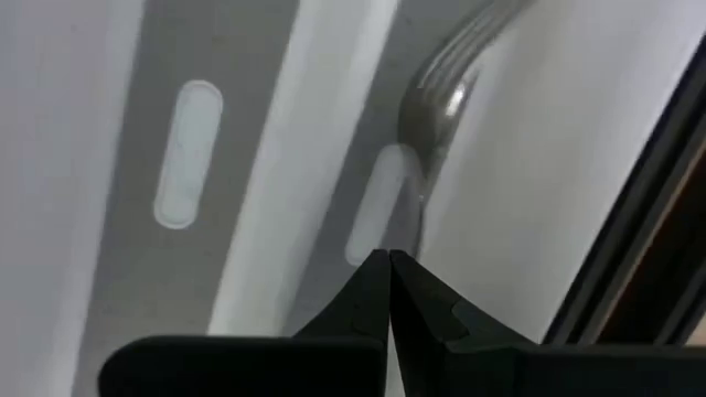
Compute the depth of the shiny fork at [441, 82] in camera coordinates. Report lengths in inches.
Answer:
Approximately 4.1 inches.
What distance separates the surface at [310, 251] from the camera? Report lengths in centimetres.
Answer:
The depth is 10.8 centimetres.
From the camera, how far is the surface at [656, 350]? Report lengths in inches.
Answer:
About 1.4 inches from the camera.
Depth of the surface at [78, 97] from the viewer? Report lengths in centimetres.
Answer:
I'd say 8.1 centimetres.
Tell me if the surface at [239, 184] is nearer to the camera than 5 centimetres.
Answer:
no
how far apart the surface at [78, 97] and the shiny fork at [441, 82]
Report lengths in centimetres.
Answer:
I'd say 9.2 centimetres.
